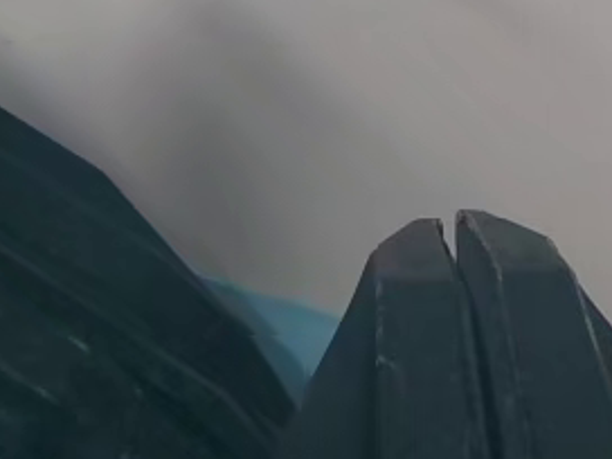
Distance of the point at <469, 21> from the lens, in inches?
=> Maybe 5.3 in.
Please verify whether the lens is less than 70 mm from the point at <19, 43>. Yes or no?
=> No.
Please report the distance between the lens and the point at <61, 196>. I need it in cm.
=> About 9.7 cm from the camera.
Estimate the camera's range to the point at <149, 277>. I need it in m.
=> I'd say 0.095 m.
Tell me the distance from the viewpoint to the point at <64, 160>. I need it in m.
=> The depth is 0.100 m.
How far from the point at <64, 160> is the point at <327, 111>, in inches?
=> Best guess: 1.7 in.
